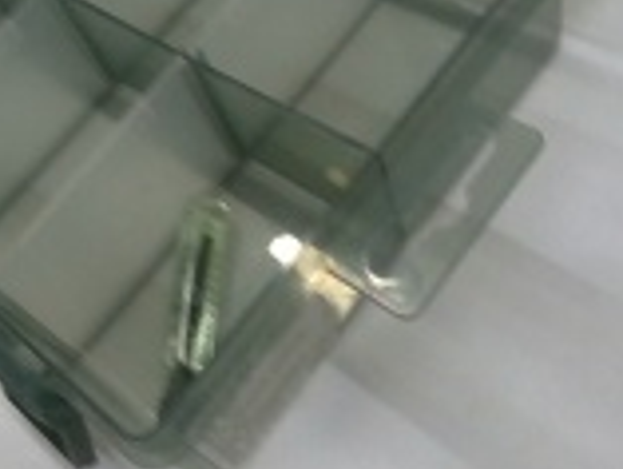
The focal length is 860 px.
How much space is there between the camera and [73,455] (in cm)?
17.2

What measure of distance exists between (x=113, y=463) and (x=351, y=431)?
0.168 feet

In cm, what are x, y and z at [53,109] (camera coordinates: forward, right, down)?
(21.5, -6.7, -3.2)

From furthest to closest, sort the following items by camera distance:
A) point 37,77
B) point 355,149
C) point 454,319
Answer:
point 37,77
point 454,319
point 355,149

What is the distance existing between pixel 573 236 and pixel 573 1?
6.2 cm

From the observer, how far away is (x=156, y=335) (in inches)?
7.58

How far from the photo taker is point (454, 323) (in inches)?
7.15

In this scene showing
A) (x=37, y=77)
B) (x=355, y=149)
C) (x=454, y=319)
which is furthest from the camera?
(x=37, y=77)

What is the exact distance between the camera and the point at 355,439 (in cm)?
17.6

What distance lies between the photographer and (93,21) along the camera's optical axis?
0.194 meters

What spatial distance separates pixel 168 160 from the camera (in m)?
0.186

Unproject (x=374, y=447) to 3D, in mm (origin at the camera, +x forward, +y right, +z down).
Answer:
(174, 11, 41)

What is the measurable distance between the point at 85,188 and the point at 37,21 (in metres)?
0.054

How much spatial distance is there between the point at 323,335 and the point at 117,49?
8.5cm

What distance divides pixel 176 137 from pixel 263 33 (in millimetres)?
31

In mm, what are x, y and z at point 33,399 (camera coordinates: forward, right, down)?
(161, -53, 31)

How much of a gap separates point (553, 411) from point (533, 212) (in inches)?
1.63

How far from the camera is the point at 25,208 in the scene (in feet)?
0.716

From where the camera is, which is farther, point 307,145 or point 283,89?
point 283,89

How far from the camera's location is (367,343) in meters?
0.184

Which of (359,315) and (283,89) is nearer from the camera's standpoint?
(359,315)

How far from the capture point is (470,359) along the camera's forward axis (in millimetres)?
178

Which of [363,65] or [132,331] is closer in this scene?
[132,331]
